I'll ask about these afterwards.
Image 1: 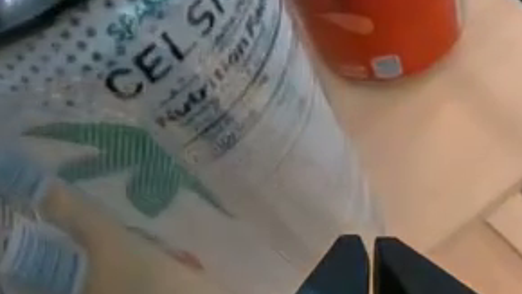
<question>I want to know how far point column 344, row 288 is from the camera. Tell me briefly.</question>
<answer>Looks like 0.080 m.</answer>
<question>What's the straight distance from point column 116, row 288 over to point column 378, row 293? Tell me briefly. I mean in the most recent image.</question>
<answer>Approximately 0.168 m.</answer>
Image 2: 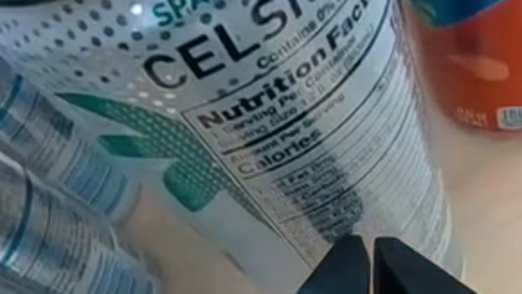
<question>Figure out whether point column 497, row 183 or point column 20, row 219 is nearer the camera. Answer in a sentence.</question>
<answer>The nearer one is point column 20, row 219.</answer>
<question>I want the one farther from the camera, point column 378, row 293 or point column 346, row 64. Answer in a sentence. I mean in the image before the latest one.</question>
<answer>The farther one is point column 346, row 64.</answer>
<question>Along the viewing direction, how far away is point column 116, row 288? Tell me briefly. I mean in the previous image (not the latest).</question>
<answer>0.237 m from the camera.</answer>
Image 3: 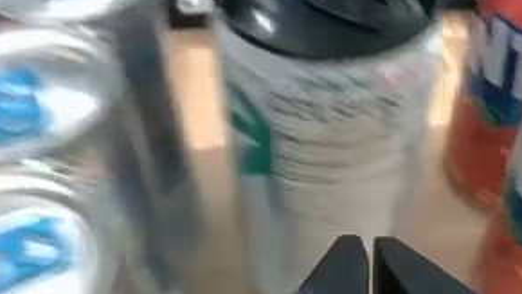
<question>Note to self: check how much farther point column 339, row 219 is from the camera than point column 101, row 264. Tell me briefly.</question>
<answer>About 0.039 m further away.</answer>
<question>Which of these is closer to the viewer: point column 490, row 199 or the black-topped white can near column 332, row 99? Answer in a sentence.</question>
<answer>The black-topped white can near column 332, row 99 is nearer the lens.</answer>
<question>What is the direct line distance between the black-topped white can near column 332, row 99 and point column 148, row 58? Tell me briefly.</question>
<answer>Approximately 0.086 m.</answer>
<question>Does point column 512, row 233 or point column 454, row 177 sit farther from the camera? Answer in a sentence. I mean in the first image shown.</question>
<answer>That's point column 512, row 233.</answer>
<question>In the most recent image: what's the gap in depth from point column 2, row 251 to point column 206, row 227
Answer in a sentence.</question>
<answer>It's 0.161 m farther away.</answer>
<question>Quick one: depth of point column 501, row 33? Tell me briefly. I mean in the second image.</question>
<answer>Around 0.158 m.</answer>
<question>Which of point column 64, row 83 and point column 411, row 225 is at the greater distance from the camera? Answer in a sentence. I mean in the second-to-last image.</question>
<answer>Point column 411, row 225 lies farther out.</answer>
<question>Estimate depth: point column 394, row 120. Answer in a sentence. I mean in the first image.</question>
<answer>Point column 394, row 120 sits about 0.228 m away.</answer>
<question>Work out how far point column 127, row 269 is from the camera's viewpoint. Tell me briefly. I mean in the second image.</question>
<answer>Roughly 0.202 m from the viewpoint.</answer>
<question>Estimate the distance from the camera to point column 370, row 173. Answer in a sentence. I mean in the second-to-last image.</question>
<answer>It's roughly 0.110 m from the lens.</answer>
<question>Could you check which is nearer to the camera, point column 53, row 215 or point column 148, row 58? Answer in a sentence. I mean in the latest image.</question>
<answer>Point column 53, row 215 sits closer.</answer>
